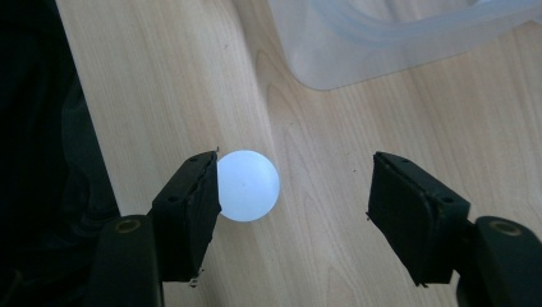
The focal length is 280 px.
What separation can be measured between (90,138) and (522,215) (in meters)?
0.390

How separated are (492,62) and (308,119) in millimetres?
169

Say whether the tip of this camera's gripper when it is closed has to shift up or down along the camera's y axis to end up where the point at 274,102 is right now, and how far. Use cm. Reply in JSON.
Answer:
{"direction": "up", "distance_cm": 4.8}

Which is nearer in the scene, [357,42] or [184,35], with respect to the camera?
[357,42]

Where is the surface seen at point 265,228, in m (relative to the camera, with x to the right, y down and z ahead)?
(-0.003, 0.055, 0.206)

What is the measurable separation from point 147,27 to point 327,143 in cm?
16.3

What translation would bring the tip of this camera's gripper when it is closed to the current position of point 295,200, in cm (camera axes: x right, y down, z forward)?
(1.1, 2.6, 9.7)

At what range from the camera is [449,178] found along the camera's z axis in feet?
0.733

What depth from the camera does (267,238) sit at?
0.206 metres

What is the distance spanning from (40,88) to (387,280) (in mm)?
346

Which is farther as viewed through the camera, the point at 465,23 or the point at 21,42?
the point at 21,42

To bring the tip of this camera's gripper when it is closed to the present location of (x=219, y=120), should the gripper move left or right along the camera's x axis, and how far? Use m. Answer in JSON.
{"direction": "left", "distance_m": 0.047}

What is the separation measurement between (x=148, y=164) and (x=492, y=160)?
0.899 ft

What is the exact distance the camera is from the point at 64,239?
0.317 m

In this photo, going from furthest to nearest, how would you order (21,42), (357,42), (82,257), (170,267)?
1. (82,257)
2. (21,42)
3. (357,42)
4. (170,267)

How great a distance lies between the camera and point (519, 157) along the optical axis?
0.231 m

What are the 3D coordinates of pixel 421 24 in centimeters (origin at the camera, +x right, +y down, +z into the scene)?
(6.7, -5.8, 12.3)

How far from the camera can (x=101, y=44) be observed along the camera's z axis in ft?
0.668

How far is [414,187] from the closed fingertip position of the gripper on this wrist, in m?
0.047

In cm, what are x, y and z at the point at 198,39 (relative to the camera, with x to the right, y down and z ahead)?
(-5.4, -8.8, 21.1)

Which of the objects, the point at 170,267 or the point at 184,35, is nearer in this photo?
the point at 170,267

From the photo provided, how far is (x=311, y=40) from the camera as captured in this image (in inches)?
6.89

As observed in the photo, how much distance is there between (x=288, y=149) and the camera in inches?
8.34

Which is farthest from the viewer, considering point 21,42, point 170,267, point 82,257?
point 82,257

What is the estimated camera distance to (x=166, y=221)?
0.071m

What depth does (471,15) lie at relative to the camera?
0.128m
